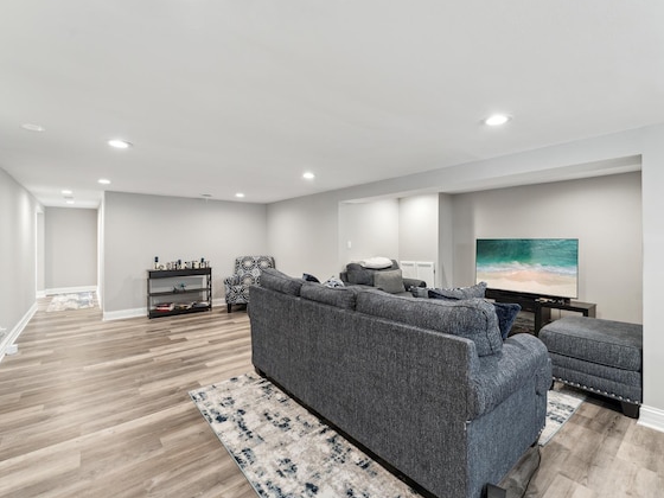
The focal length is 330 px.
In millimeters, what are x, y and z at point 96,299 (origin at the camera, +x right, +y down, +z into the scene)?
(-5376, 1153, 7675)

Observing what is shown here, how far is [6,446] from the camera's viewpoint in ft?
7.53

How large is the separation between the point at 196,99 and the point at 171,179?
9.98 ft

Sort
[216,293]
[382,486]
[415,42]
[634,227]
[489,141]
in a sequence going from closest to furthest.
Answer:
[415,42] < [382,486] < [489,141] < [634,227] < [216,293]

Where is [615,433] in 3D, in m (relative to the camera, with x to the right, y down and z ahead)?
(2.06, 1.34, 2.31)

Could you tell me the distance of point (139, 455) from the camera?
2.16 m

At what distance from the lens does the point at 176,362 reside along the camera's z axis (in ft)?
12.4

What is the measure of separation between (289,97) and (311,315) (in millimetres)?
1500

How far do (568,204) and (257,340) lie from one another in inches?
174

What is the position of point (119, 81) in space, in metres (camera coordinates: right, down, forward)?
(-1.16, -0.91, 1.82)

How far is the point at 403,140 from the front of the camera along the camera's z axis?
2.86 meters

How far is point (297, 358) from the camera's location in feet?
8.78

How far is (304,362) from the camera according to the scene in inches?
102

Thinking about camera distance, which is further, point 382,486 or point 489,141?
point 489,141

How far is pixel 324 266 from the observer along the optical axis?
19.7 feet

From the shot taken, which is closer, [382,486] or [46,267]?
[382,486]

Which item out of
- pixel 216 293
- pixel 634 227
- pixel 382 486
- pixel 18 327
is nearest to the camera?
pixel 382 486

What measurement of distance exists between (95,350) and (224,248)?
3.26 meters

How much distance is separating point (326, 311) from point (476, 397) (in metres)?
1.12

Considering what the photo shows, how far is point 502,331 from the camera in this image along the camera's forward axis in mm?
2040

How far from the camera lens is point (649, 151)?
7.88 ft

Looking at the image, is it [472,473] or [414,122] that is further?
[414,122]

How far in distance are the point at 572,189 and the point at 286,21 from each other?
464 cm
